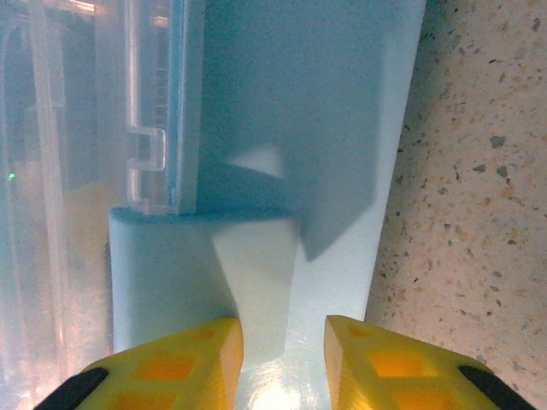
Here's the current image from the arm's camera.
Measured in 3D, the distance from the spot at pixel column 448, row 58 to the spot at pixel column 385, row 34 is 2.3cm.
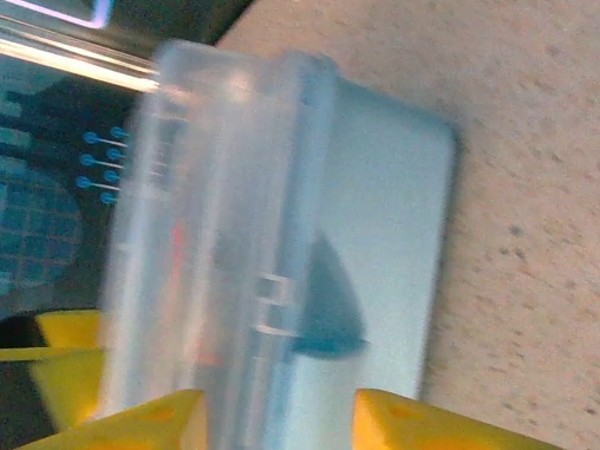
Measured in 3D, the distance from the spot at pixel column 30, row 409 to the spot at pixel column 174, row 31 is 57.3cm.
